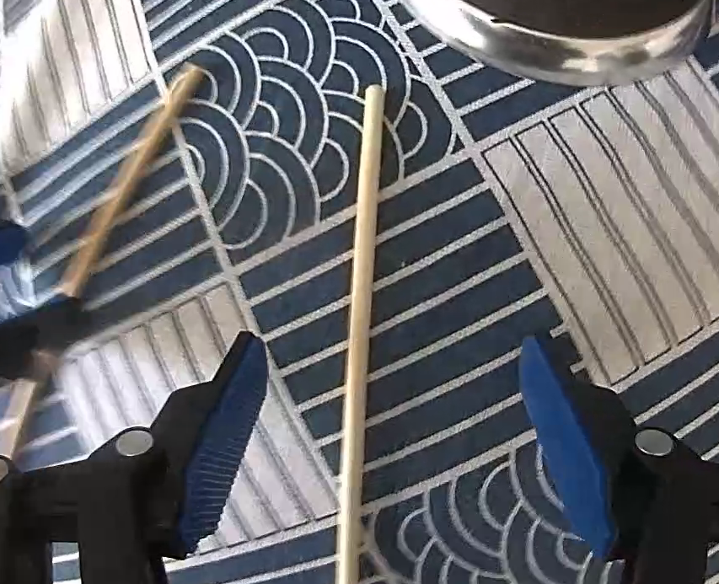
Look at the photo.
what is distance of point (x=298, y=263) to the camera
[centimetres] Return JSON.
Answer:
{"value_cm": 13.7}
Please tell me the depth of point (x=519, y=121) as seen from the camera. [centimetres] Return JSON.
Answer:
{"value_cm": 12.7}
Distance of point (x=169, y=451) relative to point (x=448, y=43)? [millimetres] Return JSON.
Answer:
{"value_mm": 123}
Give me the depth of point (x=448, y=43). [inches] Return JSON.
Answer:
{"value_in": 5.2}
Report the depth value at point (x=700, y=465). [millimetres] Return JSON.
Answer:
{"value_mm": 69}
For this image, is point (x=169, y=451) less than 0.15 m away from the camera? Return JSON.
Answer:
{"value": true}
